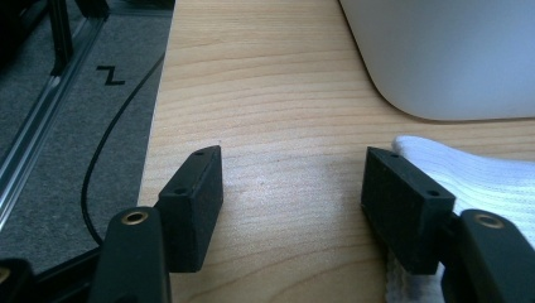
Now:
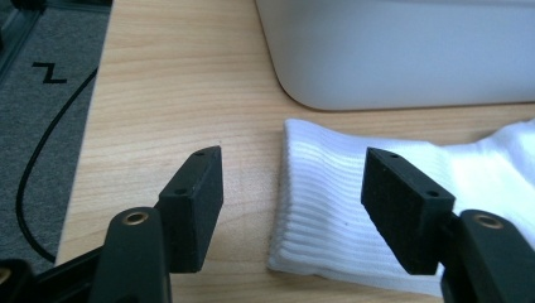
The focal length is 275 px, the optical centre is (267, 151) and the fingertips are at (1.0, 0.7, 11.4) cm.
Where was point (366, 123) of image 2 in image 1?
[493, 137]
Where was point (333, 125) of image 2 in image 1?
[449, 141]
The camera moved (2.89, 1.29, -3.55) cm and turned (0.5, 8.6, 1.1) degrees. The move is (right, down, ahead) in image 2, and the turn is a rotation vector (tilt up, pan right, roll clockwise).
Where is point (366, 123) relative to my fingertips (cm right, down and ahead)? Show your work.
Same point in image 1: (493, 137)
Lens distortion: small
Corrected for the turn = (493, 137) rotated by (-0.5, -8.6, -1.1) degrees = (431, 137)
Parallax in x = 431 − 366 = 65 px
Pixels from centre = 431 − 267 = 164 px
Depth = (focal length × move right − pixels from centre × move ahead) ÷ parallax = (275 × 2.89 − 164 × (-3.55)) ÷ 65 = (794.75 − (-582.2)) ÷ 65 = 1376.95 ÷ 65 = 21.2 cm
Right of the camera = (x − centre x) × depth ÷ focal length = (366 − 267) × 21.2 ÷ 275 = 7.6 cm
Down from the camera = (y − centre y) × depth ÷ focal length = (123 − 151) × 21.2 ÷ 275 = -2.2 cm
Offset = (right, down, depth) − fingertips = (7.6, -2.2, 21.2) − (1.0, 0.7, 11.4) = (6.6, -2.9, 9.8) cm
Between the fingers? no
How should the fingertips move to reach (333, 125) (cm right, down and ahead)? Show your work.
Same point in image 1: (449, 141)
Lens distortion: small
Corrected for the turn = (449, 141) rotated by (-0.5, -8.6, -1.1) degrees = (394, 141)
Parallax in x = 394 − 333 = 61 px
Pixels from centre = 394 − 267 = 127 px
Depth = (focal length × move right − pixels from centre × move ahead) ÷ parallax = (275 × 2.89 − 127 × (-3.55)) ÷ 61 = (794.75 − (-450.85)) ÷ 61 = 1245.6 ÷ 61 = 20.4 cm
Right of the camera = (x − centre x) × depth ÷ focal length = (333 − 267) × 20.4 ÷ 275 = 4.9 cm
Down from the camera = (y − centre y) × depth ÷ focal length = (125 − 151) × 20.4 ÷ 275 = -1.9 cm
Offset = (right, down, depth) − fingertips = (4.9, -1.9, 20.4) − (1.0, 0.7, 11.4) = (3.9, -2.6, 9.0) cm
Between the fingers? no
